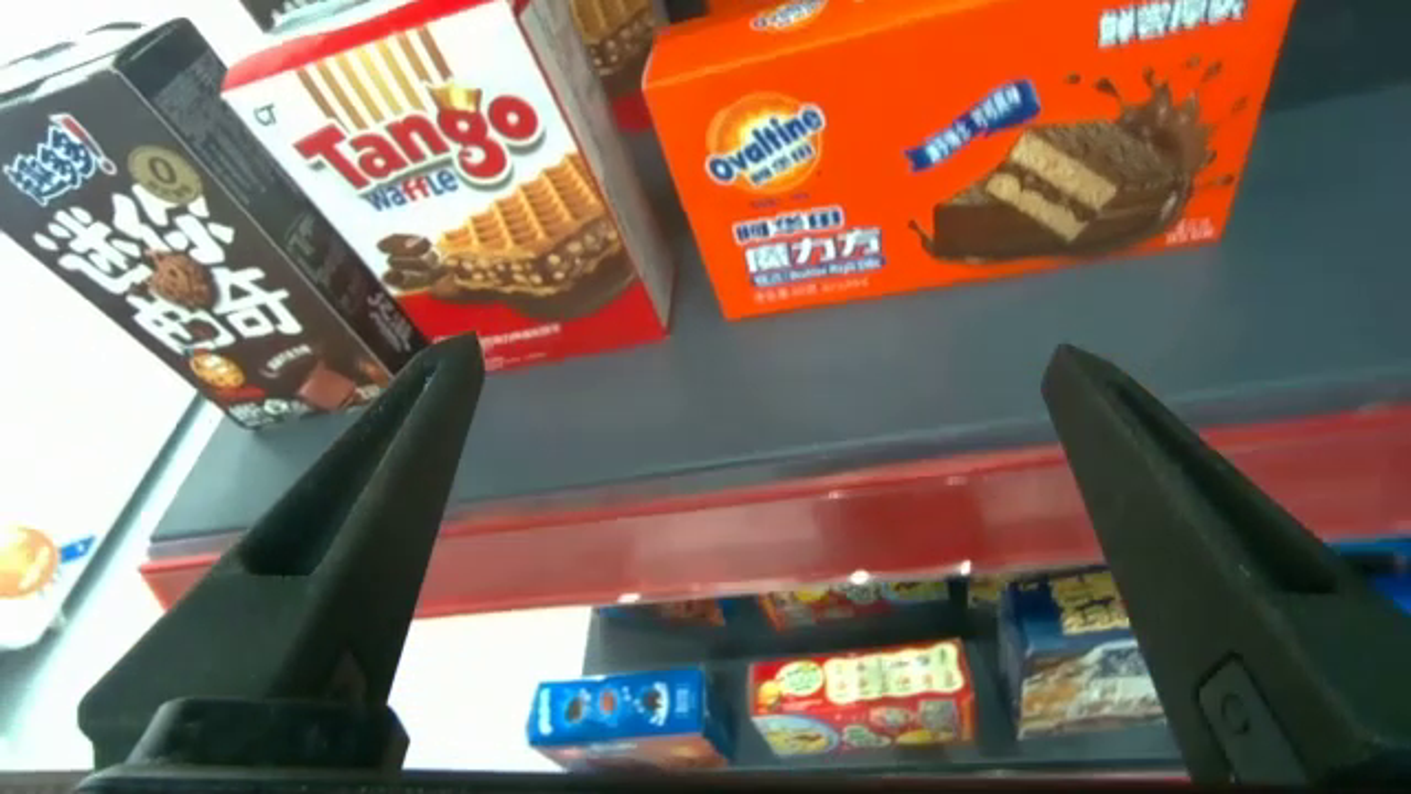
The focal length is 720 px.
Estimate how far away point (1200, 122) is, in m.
0.206
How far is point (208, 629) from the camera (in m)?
0.072
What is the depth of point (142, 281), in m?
0.257
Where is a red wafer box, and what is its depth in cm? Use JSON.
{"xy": [477, 188], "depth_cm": 23.2}
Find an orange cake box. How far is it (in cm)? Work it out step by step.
Location: (971, 146)
Opposite edges: (672, 172), (1271, 76)
Size in pixels = √((1271 − 672)² + (172 − 76)²) = 607 px
Actual size ≈ 17.1 cm
Distance from the camera = focal length × actual size ÷ size in pixels = 720 × 17.1 ÷ 607 = 20.3 cm
